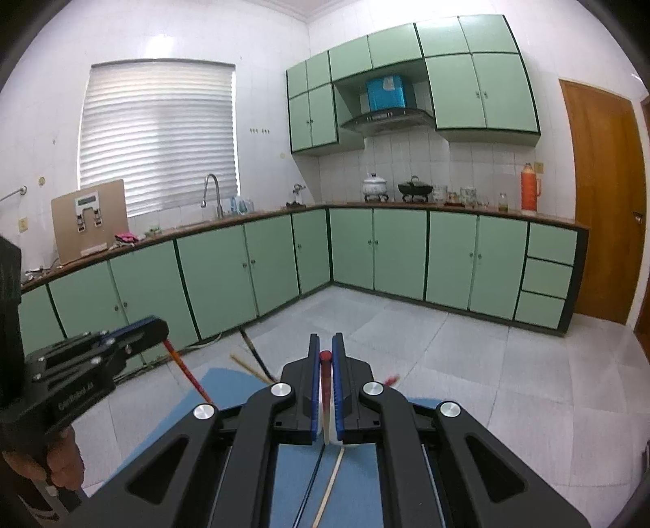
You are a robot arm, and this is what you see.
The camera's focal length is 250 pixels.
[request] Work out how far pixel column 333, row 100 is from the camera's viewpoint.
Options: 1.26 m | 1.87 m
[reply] 1.87 m
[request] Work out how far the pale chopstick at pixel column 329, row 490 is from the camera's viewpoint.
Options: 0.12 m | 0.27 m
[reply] 0.27 m
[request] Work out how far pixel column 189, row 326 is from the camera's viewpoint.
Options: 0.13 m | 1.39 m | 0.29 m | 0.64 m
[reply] 1.39 m
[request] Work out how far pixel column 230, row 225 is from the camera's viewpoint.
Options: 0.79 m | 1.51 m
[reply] 1.51 m
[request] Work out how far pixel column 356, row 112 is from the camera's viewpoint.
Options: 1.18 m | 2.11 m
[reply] 2.11 m
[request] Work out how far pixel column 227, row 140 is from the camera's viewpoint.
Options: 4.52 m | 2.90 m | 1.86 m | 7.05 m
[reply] 1.86 m
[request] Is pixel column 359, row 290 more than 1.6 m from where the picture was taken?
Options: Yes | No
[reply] Yes
